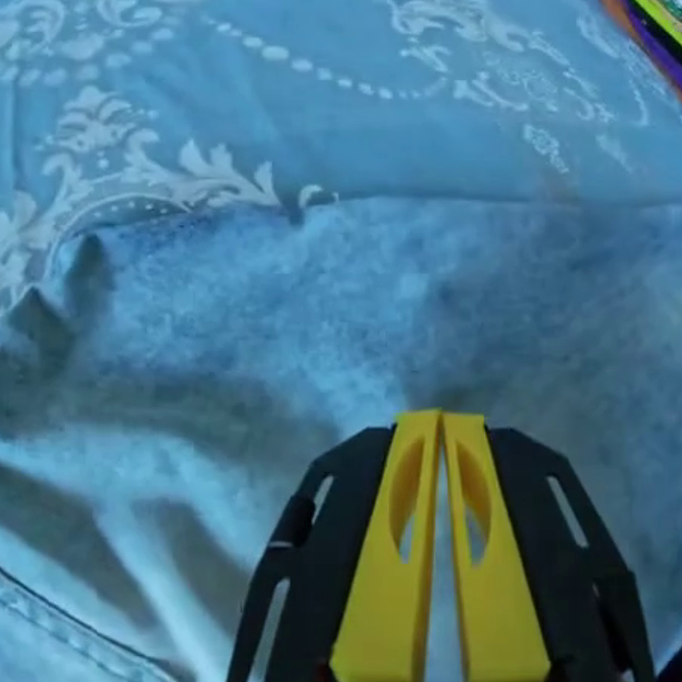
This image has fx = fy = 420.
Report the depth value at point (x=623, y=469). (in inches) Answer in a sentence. The picture puts point (x=623, y=469) at a depth of 9.6 in.
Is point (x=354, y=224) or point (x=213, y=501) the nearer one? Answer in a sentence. Between point (x=354, y=224) and point (x=213, y=501), the one closer to the camera is point (x=213, y=501).
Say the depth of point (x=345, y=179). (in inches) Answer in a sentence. Along the camera's viewing axis, point (x=345, y=179) is 12.7 in out.
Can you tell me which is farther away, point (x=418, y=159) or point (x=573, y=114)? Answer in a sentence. As for point (x=418, y=159) and point (x=573, y=114), the farther away is point (x=573, y=114).
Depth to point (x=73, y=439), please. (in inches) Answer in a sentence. The estimated depth of point (x=73, y=439) from the camera is 8.1 in.
